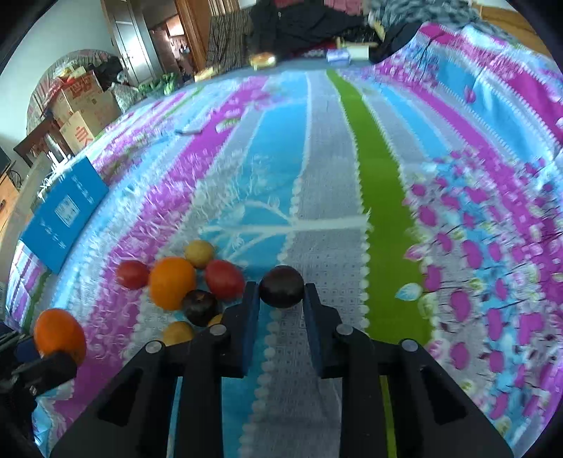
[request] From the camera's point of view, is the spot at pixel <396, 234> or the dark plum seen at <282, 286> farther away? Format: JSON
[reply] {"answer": "spot at pixel <396, 234>"}
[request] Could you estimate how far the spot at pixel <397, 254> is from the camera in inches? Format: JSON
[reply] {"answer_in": 5.4}
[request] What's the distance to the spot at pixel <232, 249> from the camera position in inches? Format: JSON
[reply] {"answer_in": 6.6}
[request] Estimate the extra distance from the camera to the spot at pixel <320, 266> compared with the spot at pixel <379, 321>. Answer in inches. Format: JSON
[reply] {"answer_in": 1.3}
